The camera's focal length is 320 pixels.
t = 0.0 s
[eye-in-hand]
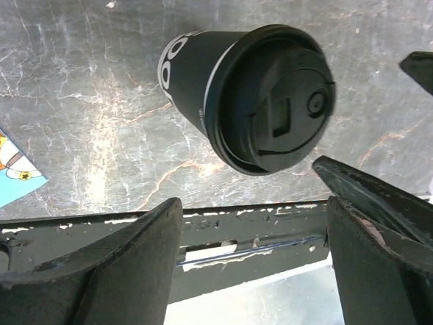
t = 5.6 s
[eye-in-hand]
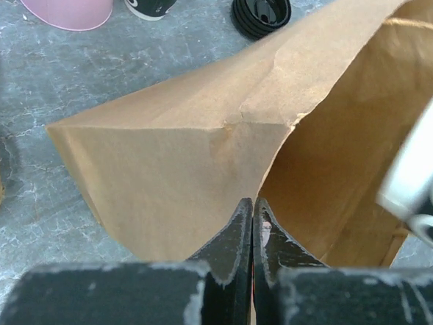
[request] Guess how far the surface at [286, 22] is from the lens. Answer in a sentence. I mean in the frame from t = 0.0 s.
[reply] It's roughly 29.6 centimeters from the lens.
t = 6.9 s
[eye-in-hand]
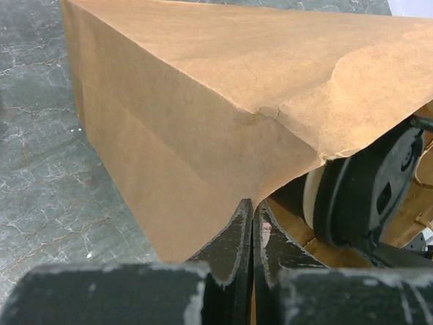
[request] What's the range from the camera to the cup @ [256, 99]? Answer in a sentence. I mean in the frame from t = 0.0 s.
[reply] Its depth is about 15.6 centimeters.
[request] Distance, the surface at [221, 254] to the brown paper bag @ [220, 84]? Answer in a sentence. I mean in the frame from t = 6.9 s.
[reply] That's roughly 8.7 centimeters.
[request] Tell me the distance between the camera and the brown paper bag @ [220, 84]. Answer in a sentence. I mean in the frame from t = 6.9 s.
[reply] It's 14.7 centimeters away.
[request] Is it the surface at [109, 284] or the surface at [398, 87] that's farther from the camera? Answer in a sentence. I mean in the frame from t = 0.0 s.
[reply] The surface at [398, 87] is further away.
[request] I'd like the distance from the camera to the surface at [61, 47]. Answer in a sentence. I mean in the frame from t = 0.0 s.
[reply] It's 21.7 centimeters away.
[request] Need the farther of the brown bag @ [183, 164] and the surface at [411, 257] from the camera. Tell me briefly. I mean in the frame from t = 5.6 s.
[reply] Farther: the surface at [411, 257]
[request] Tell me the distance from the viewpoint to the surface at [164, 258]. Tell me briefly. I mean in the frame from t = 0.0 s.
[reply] Roughly 12.3 centimeters.
